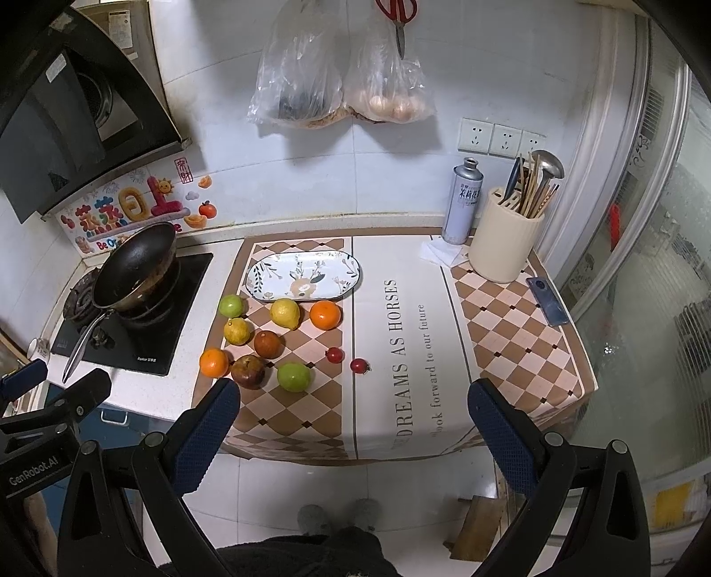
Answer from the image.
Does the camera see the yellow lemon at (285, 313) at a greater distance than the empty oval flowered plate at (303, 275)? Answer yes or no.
No
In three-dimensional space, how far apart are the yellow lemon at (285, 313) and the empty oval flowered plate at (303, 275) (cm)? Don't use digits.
Fourteen centimetres
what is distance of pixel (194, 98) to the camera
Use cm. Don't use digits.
Forty-three centimetres
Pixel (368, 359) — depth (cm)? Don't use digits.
Fifty-one centimetres
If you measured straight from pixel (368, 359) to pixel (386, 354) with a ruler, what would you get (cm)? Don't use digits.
Four centimetres
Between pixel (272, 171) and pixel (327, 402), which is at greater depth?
Pixel (272, 171)
